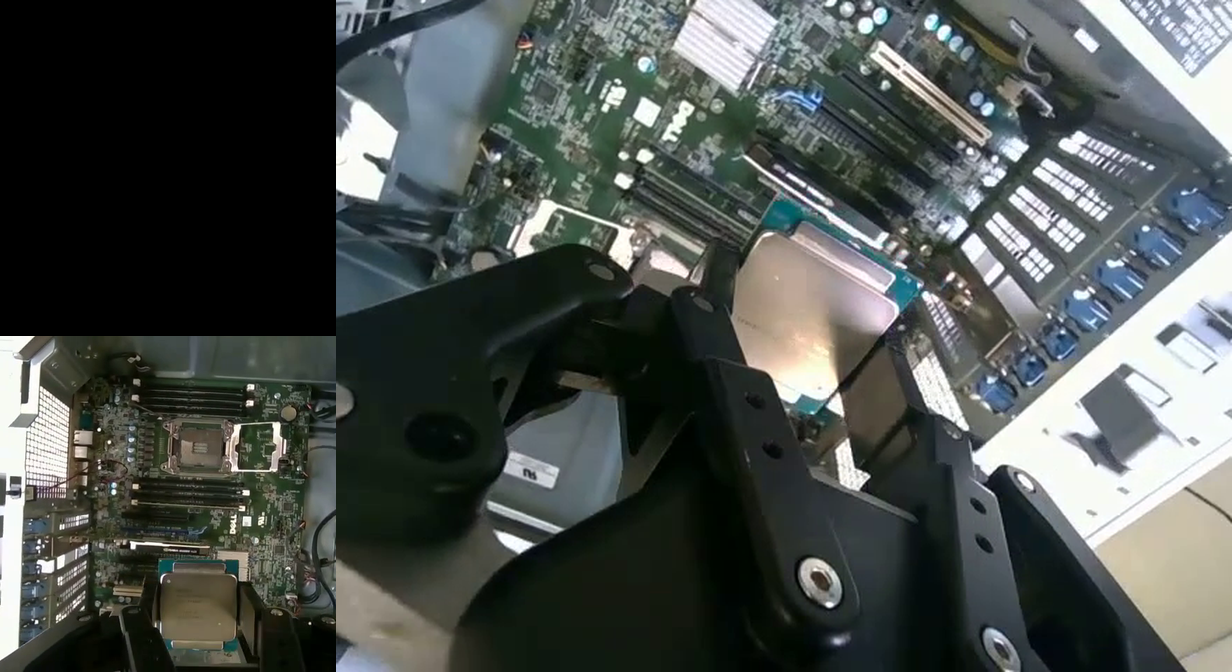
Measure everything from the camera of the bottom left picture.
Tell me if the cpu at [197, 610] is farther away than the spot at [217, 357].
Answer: No
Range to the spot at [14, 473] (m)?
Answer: The camera is 0.232 meters from the spot at [14, 473].
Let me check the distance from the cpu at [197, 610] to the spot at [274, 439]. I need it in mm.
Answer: Approximately 256 millimeters.
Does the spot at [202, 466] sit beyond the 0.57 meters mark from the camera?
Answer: No
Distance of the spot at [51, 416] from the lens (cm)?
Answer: Looks like 30.0 centimeters.
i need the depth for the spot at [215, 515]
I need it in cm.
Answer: It's about 37.4 centimeters away.
